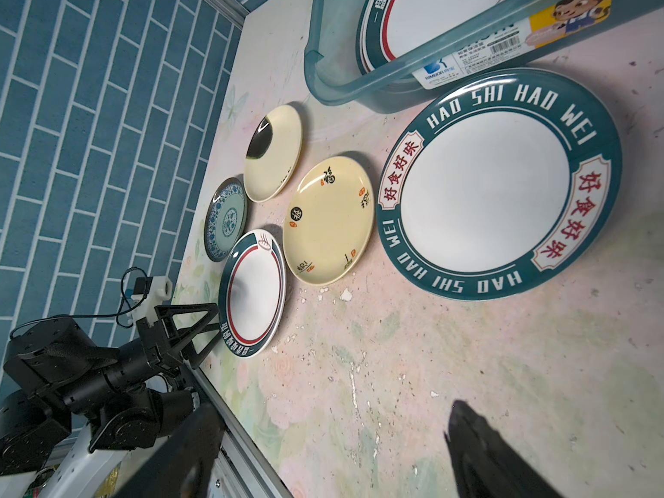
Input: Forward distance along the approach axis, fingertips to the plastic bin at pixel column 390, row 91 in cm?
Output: 25.1 cm
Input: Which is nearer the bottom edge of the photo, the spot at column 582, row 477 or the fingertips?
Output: The spot at column 582, row 477
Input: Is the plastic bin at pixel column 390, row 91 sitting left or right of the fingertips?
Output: Right
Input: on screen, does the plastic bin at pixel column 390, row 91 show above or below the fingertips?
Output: Above
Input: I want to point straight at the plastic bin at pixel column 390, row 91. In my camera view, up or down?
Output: Up
